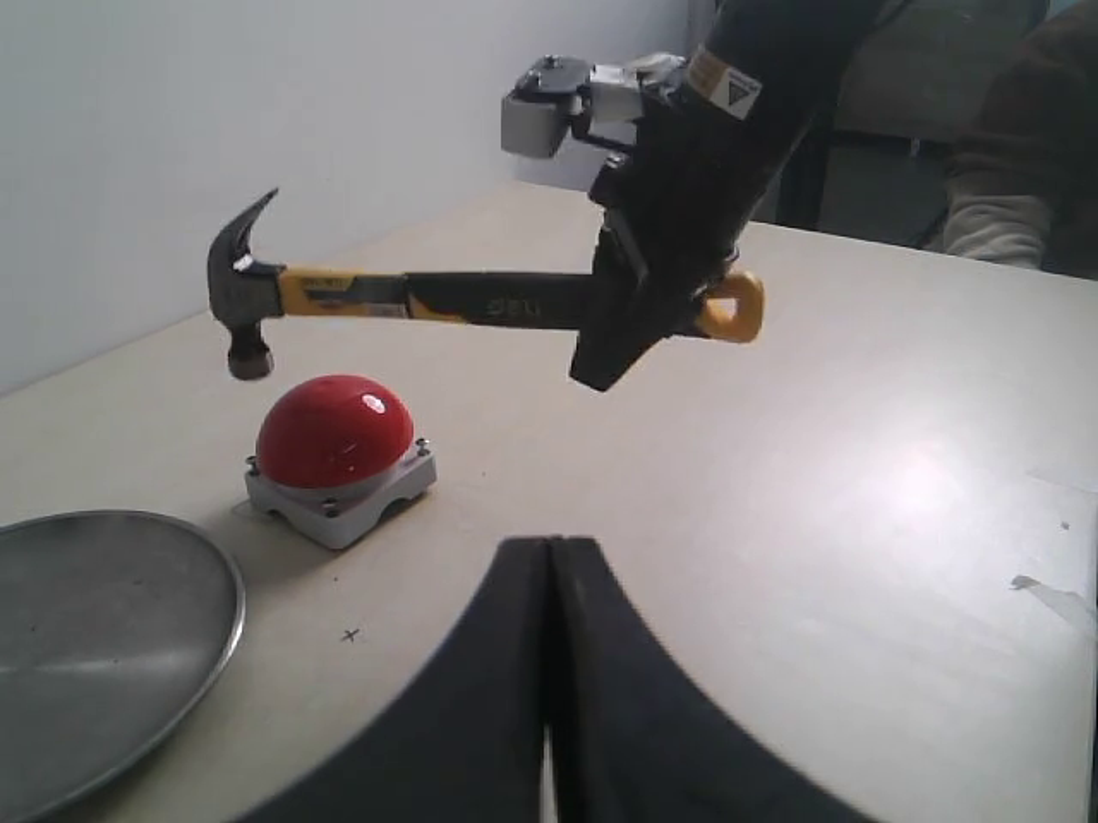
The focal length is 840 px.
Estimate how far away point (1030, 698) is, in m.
0.391
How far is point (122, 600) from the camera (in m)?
0.441
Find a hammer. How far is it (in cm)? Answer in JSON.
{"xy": [249, 290], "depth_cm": 38.6}
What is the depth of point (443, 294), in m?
0.368
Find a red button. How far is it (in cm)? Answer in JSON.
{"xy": [337, 429], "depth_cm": 48.1}
